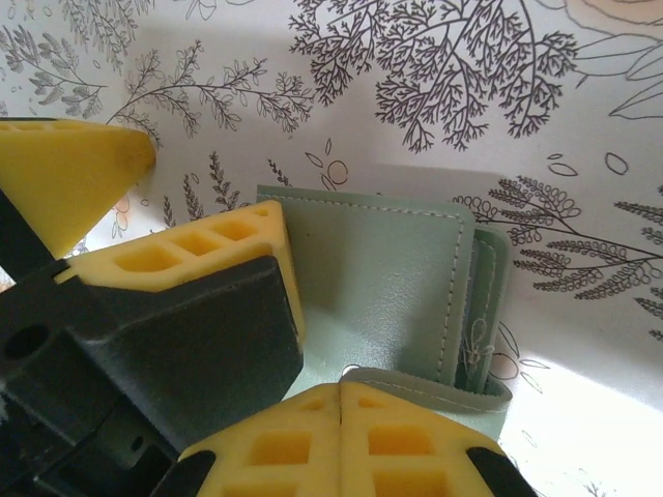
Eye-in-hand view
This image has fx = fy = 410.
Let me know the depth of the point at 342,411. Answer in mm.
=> Around 76 mm.
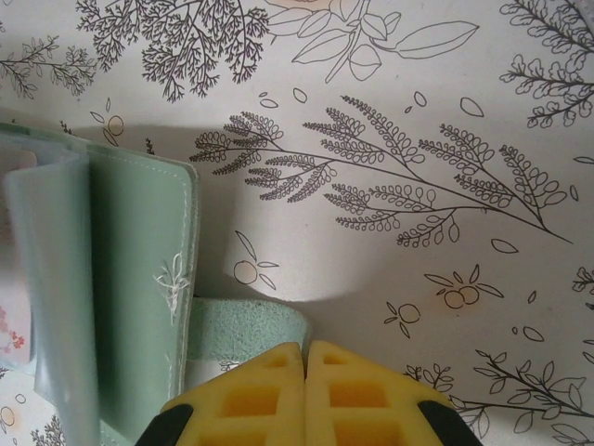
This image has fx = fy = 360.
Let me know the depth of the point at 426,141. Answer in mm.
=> Around 98 mm.
